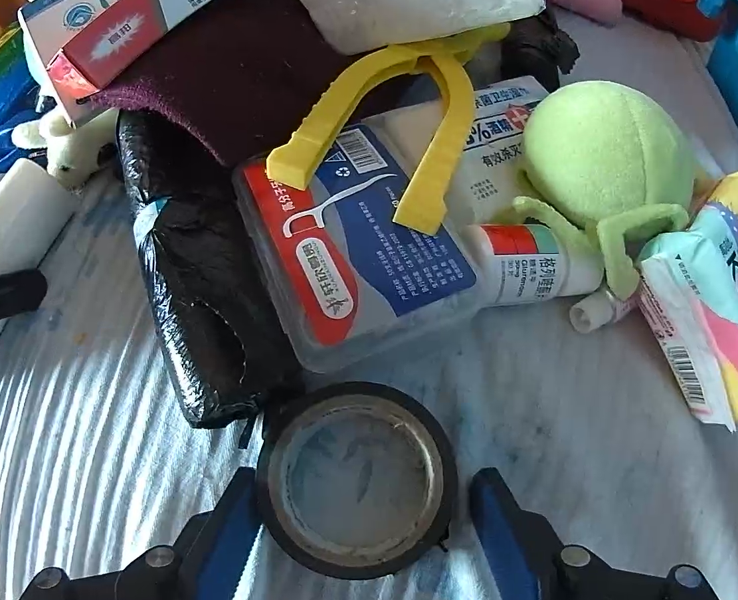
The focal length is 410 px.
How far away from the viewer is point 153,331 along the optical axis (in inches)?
5.35

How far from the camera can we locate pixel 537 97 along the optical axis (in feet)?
0.547

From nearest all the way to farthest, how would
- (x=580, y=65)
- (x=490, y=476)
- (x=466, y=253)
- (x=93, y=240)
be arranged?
(x=490, y=476) < (x=466, y=253) < (x=93, y=240) < (x=580, y=65)

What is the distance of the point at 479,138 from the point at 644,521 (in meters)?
0.156

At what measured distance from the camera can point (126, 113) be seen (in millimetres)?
134

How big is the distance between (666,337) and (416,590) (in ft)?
0.403

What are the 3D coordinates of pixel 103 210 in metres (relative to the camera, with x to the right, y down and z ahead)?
(-0.126, -0.048, 0.164)

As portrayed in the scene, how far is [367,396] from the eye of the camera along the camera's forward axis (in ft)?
0.381

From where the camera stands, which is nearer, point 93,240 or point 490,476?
point 490,476

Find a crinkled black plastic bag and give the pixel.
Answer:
(190,300)

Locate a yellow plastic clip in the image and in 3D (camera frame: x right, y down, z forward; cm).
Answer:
[449,124], at (2.8, -6.3, 13.4)

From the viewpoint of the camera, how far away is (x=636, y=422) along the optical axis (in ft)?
0.393

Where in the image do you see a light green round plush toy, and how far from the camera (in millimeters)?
[609, 160], 116 millimeters

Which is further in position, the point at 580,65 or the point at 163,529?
the point at 580,65

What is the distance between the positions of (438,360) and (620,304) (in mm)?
73

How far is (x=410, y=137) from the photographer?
0.468 ft

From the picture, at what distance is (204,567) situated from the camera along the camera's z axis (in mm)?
59

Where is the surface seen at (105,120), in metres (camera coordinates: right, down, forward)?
(-0.127, -0.094, 0.158)

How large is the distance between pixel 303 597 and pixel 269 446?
0.159 feet

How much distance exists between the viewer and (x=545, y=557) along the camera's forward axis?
6.3cm
